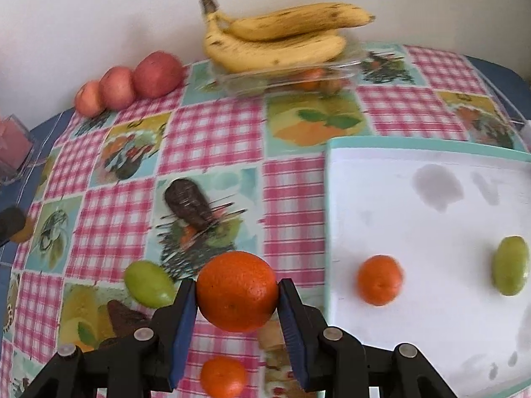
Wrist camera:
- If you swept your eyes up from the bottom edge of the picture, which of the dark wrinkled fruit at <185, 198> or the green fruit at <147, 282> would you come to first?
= the green fruit
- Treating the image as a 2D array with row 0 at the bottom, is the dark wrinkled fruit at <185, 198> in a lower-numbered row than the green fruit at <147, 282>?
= no
